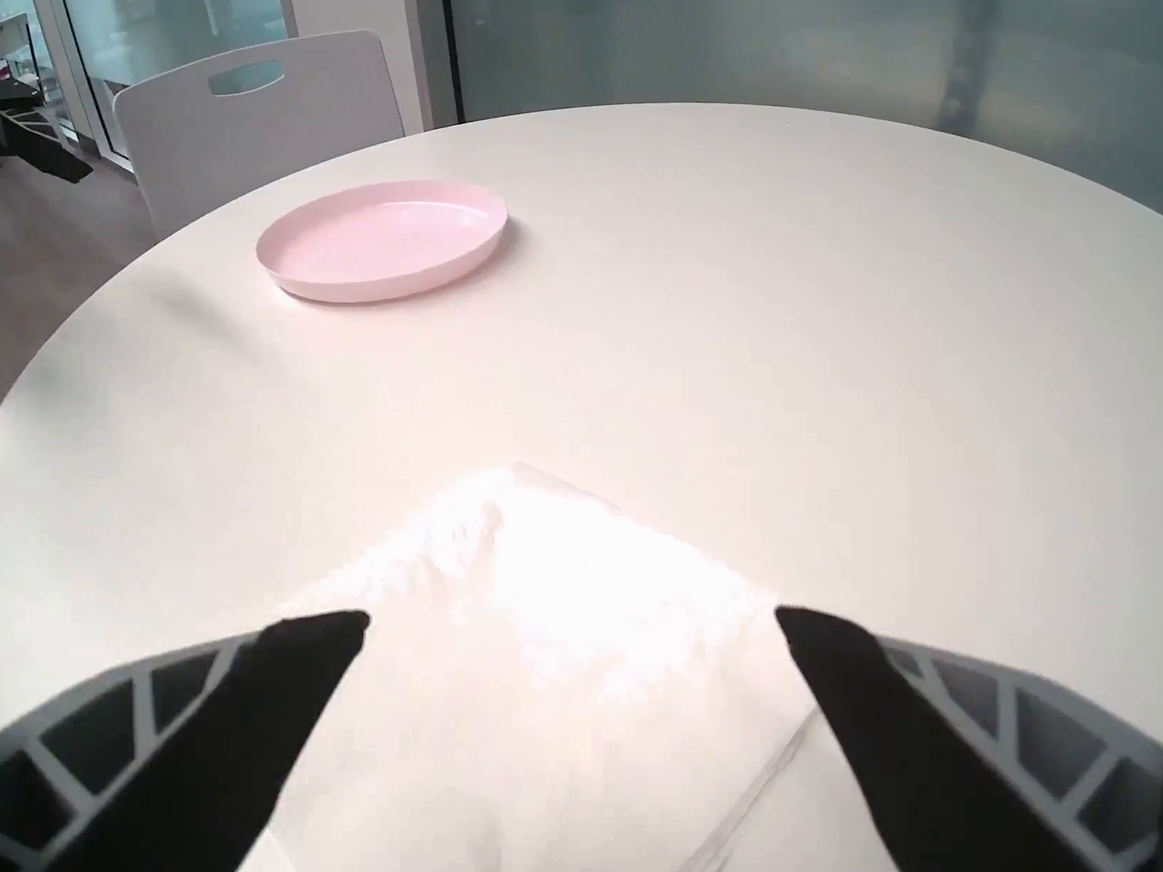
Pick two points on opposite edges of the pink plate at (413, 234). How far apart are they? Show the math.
True size ≈ 18.4 cm
Edges: (258, 258), (505, 223)
Size in pixels = √((505 − 258)² + (258 − 223)²) = 249 px
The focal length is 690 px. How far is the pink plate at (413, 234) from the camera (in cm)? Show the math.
Depth = focal length × true size / size in pixels = 690 × 18.4 / 249 = 51.0 cm
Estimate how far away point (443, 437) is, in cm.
33.8
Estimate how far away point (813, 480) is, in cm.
30.3
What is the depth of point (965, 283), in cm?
43.5
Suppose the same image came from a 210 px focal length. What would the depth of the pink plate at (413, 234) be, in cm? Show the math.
Depth = focal length × true size / size in pixels = 210 × 18.4 / 249 = 15.5 cm
